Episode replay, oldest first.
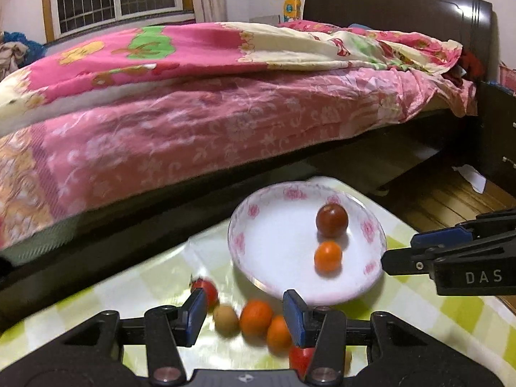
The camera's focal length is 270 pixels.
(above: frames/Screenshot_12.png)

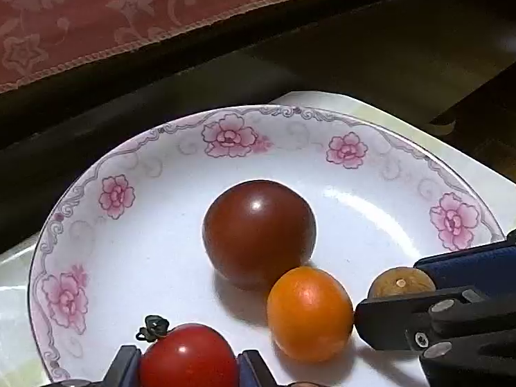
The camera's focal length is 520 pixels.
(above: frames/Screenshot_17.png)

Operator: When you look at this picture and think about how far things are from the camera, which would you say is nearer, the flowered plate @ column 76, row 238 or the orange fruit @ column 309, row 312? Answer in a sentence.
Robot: It looks like the orange fruit is nearer.
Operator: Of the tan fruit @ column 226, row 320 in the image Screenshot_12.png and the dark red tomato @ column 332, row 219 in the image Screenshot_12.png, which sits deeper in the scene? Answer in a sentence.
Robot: It's the dark red tomato.
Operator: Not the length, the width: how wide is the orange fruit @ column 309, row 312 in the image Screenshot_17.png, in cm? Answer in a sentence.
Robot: My estimate is 3.0 centimeters.
